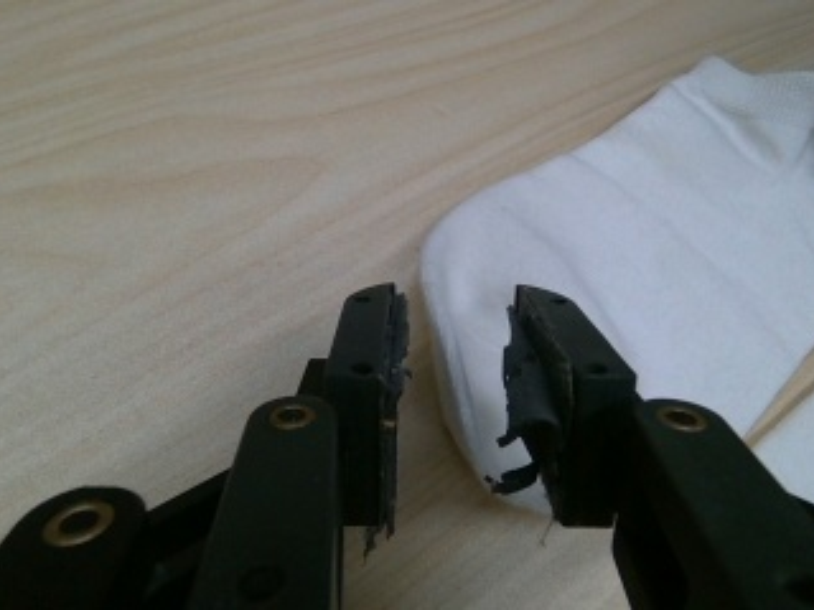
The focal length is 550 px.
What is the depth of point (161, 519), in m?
0.060
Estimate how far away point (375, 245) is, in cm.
13.3
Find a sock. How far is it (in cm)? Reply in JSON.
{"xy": [703, 224], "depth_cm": 15.8}
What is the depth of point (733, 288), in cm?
15.0
